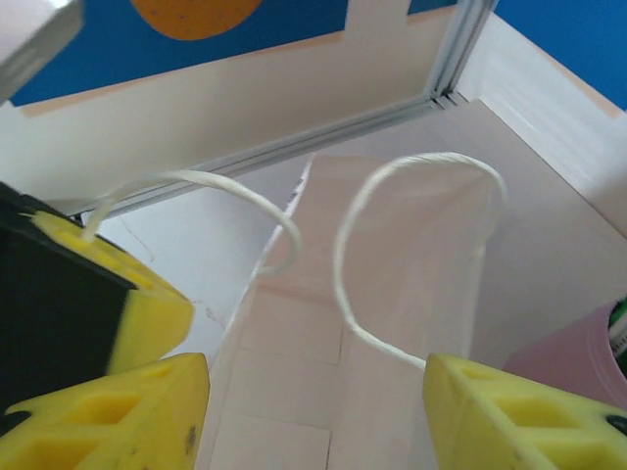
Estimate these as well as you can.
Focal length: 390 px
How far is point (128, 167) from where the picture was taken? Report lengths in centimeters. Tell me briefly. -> The estimated depth of point (128, 167) from the camera is 53.8 centimeters.
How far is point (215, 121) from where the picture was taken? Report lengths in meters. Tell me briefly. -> From the lens, point (215, 121) is about 0.549 meters away.
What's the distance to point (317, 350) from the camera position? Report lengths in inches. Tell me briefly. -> The distance from the camera to point (317, 350) is 16.7 inches.
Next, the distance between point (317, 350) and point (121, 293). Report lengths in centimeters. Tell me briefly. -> In the real scene, point (317, 350) and point (121, 293) are separated by 33.8 centimeters, point to point.
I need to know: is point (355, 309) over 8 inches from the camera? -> yes
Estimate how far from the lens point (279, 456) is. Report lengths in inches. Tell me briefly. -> Point (279, 456) is at a depth of 14.4 inches.
